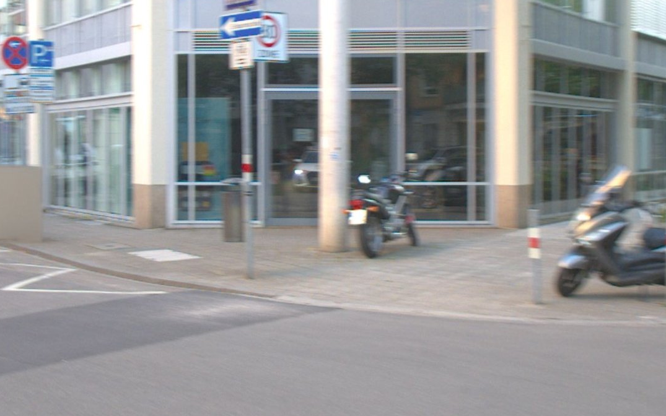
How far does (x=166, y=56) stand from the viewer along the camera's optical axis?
58.2 ft

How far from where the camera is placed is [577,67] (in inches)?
820

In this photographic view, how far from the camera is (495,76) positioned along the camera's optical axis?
17853 mm

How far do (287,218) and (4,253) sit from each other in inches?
198

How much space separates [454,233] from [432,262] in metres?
3.72

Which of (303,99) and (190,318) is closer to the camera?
(190,318)

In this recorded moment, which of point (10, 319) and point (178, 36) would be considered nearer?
point (10, 319)

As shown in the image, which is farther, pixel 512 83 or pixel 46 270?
pixel 512 83

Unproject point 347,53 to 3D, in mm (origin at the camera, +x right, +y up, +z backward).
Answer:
(256, 2625, -17726)

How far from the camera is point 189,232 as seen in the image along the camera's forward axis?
17.5 meters

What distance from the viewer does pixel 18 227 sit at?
1653 cm

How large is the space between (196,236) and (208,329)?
8416mm

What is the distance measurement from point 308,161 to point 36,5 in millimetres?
8948

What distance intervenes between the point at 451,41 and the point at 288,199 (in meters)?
3.97

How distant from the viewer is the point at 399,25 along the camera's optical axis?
58.5 feet

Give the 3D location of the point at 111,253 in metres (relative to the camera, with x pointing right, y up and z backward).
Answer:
(-3.33, -0.65, -14.98)

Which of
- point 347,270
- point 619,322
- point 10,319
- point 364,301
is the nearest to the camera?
point 10,319

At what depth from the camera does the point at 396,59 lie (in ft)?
58.5

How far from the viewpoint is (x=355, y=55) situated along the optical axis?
58.4ft

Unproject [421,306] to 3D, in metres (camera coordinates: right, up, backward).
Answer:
(0.93, -0.98, -10.67)

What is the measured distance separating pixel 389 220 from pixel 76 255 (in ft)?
15.5

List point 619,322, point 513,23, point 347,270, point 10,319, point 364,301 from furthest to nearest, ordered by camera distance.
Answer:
point 513,23 → point 347,270 → point 364,301 → point 619,322 → point 10,319

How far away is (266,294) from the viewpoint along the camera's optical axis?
36.8 feet
